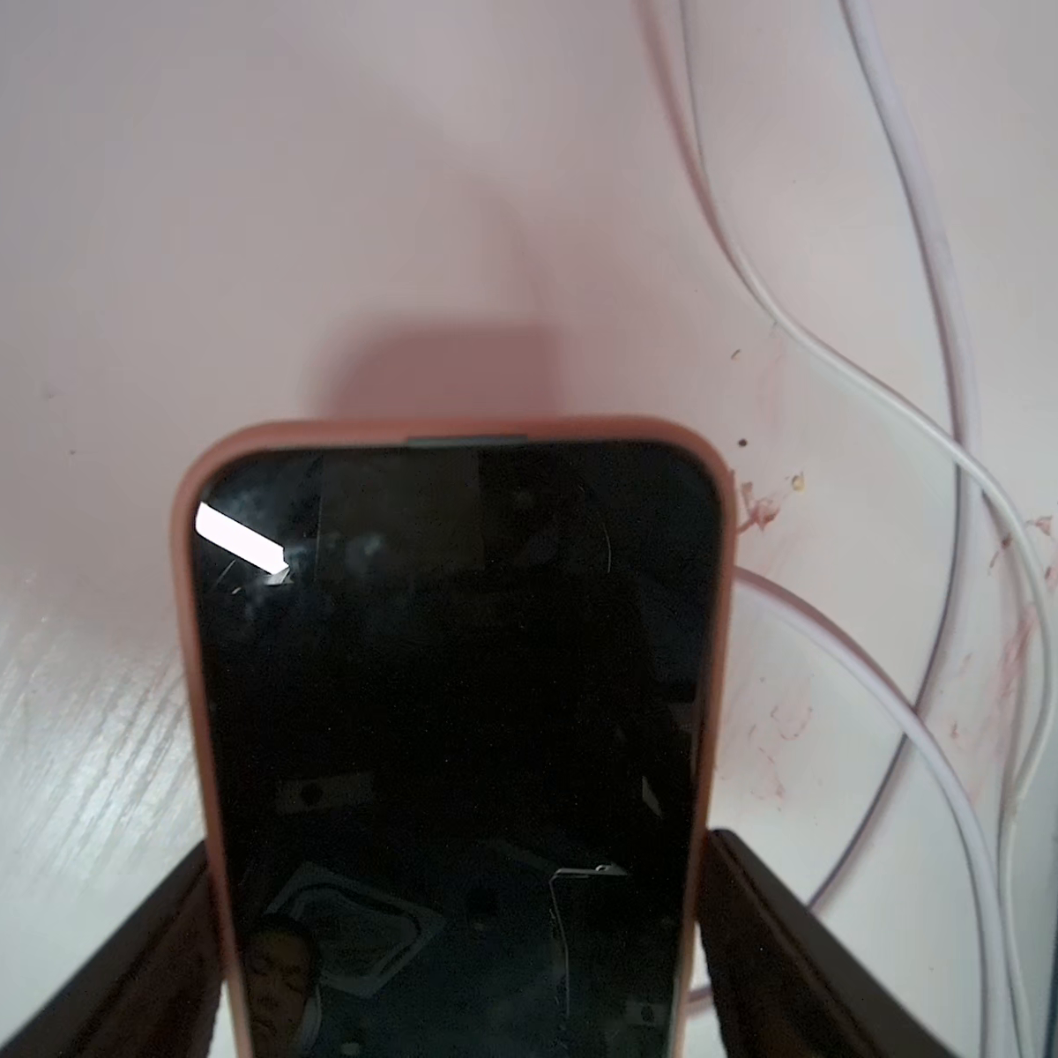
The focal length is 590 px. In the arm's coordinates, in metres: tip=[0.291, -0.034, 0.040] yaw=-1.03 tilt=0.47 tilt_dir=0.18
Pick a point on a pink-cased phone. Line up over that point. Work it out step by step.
Pink-cased phone: pixel (450, 642)
Spot straight below the gripper: (465, 860)
Offset right in the image ~ -0.005 m
Offset up in the image ~ 0.037 m
Image right, in the arm's axes = (cos(yaw), sin(yaw)) = (cos(-1.03), sin(-1.03)) = (0.515, -0.857)
Image up, in the arm's axes = (-sin(yaw), cos(yaw)) = (0.857, 0.515)
Move = offset right * image right + offset up * image up = -0.005 * (0.515, -0.857) + 0.037 * (0.857, 0.515) = (0.029, 0.023) m
Target = tip + move = (0.291, -0.034) + (0.029, 0.023) = (0.320, -0.011) m
Distance to move = sqrt(0.029**2 + 0.023**2) = 0.037 m
Lined up before the move (within 0.02 m)? 0.037 >= 0.02, so no
